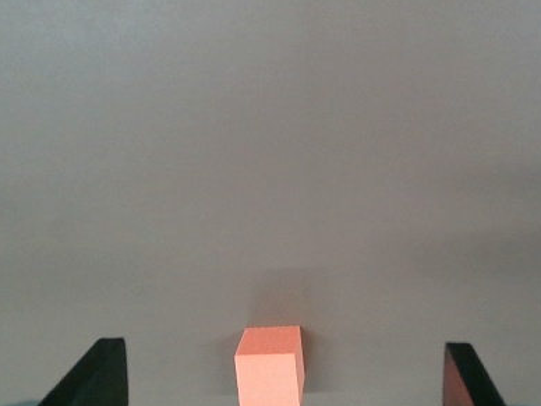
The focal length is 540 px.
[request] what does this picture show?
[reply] it's a close view of an orange-pink block on a plain grey surface, sitting between two dark gripper fingers.
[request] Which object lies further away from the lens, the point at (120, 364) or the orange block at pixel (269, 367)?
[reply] the orange block at pixel (269, 367)
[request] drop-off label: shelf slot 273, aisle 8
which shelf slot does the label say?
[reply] slot 273
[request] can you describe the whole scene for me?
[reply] a plain grey surface fills most of the view, with a small orange-pink block near the bottom middle. dark gripper fingers poke in at the lower left and lower right, one on each side of the block. there's a soft shadow around the block and not much else.
